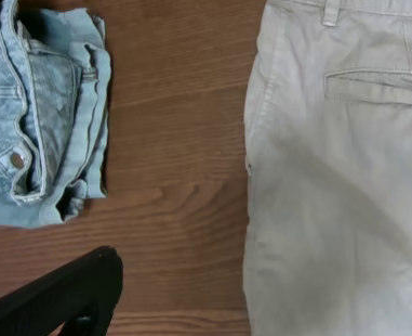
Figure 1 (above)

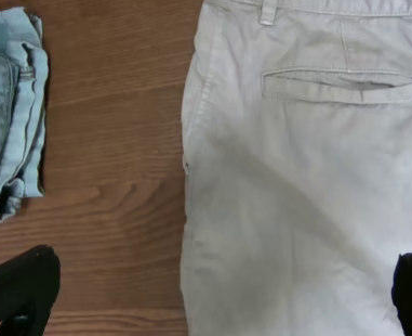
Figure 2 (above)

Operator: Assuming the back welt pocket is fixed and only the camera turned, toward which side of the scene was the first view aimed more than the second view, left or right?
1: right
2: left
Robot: 2
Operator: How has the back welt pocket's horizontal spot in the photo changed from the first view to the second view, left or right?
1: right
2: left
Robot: 2
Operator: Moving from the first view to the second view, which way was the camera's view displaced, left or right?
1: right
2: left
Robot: 1
